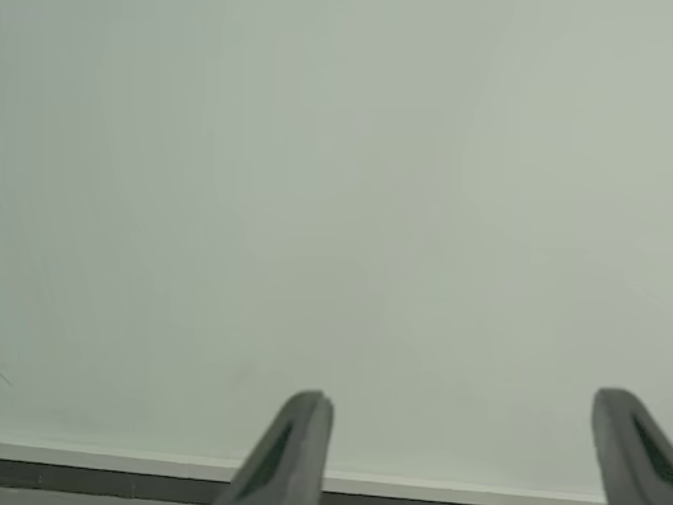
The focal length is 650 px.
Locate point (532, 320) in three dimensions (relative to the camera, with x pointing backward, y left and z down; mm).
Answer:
(-715, -223, 75)

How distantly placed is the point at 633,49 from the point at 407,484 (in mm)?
551

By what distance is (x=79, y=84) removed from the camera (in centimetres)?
67.0

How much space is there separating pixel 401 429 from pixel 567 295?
256 mm

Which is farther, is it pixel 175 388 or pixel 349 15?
pixel 175 388

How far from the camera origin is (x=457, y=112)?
65.4 centimetres

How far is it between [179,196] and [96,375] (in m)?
0.233

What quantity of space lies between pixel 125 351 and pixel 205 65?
1.040ft

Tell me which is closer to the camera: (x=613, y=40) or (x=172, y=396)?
(x=613, y=40)

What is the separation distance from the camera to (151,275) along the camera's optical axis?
72.4 centimetres

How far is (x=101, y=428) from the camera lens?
78.7 centimetres

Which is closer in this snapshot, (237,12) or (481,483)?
(237,12)

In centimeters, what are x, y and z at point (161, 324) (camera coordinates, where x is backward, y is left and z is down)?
(-74.1, 18.6, 8.1)

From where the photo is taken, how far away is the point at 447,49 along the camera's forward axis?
0.638 metres

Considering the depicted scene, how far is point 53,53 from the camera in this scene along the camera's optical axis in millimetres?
663

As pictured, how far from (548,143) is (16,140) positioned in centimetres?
51.4

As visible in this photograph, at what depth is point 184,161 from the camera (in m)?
0.685

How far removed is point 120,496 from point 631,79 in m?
0.747

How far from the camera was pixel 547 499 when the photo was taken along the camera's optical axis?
779 mm

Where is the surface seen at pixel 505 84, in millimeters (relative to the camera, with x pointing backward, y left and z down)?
(-643, -166, -162)

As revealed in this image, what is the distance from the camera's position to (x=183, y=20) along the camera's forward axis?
64.7 centimetres
